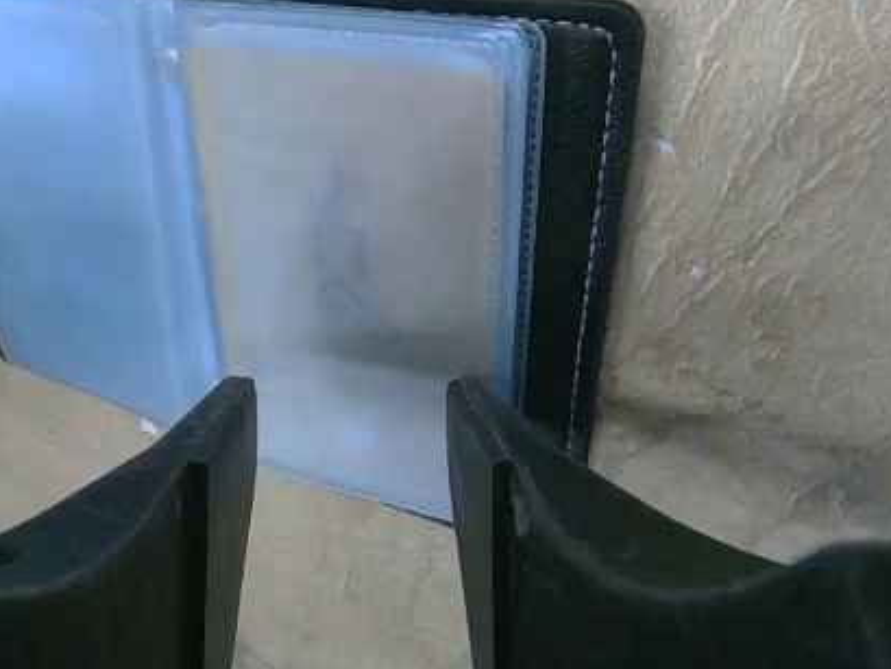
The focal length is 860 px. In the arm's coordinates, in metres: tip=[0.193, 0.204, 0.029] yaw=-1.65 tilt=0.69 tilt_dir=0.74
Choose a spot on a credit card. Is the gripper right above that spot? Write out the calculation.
Credit card: pixel (345, 238)
Where the gripper would land: (380, 370)
Gap right in the picture ≈ -0.006 m
Gap up in the picture ≈ 0.026 m
Picture right, in the arm's axes = (cos(yaw), sin(yaw)) = (cos(-1.65), sin(-1.65)) = (-0.079, -0.997)
Picture up, in the arm's axes = (-sin(yaw), cos(yaw)) = (0.997, -0.079)
Move = gap right × picture right + gap up × picture up = -0.006 × (-0.079, -0.997) + 0.026 × (0.997, -0.079) = (0.026, 0.004) m
New position = tip + move = (0.193, 0.204) + (0.026, 0.004) = (0.219, 0.208) m
Distance to move = √(0.026² + 0.004²) = 0.026 m
Lined up (within 0.02 m)? 0.026 ≥ 0.02, so no
